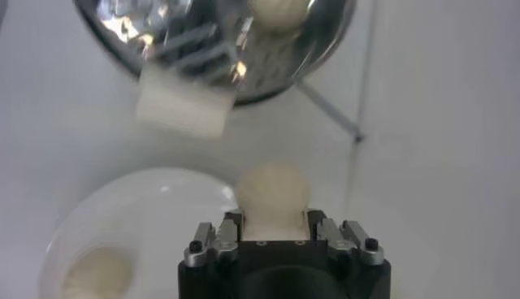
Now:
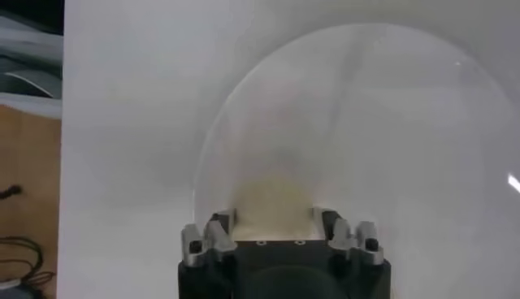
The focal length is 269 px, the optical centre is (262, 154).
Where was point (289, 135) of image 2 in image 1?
[123, 225]
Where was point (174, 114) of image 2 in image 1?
[43, 205]
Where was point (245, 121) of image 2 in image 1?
[92, 215]
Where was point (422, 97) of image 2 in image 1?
[210, 207]
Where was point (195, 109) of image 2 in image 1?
[60, 203]
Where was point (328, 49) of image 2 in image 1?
[152, 178]
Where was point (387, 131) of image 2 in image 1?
[187, 226]
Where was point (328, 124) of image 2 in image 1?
[150, 220]
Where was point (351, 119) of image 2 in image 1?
[165, 218]
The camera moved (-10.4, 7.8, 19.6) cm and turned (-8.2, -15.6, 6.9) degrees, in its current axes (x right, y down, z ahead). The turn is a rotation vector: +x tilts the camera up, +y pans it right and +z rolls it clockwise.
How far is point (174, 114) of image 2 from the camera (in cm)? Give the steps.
In image 1: (43, 205)
Lens distortion: small
Without the rotation = (43, 205) rotated by (8.2, 15.6, -6.9) degrees = (151, 179)
Disparity in y = 179 - 114 = 65 px
Pixels from centre = 179 - 154 = 25 px
Depth = (focal length * move down - pixels from centre * move ahead) / disparity = (269 * 7.8 - 25 * 19.6) / 65 = (2098.2 - 490) / 65 = 1608.2 / 65 = 24.7 cm
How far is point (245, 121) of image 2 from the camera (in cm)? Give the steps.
In image 1: (92, 215)
Lens distortion: small
Without the rotation = (92, 215) rotated by (8.2, 15.6, -6.9) degrees = (189, 184)
Disparity in y = 184 - 121 = 63 px
Pixels from centre = 184 - 154 = 30 px
Depth = (focal length * move down - pixels from centre * move ahead) / disparity = (269 * 7.8 - 30 * 19.6) / 63 = (2098.2 - 588) / 63 = 1510.2 / 63 = 24.0 cm
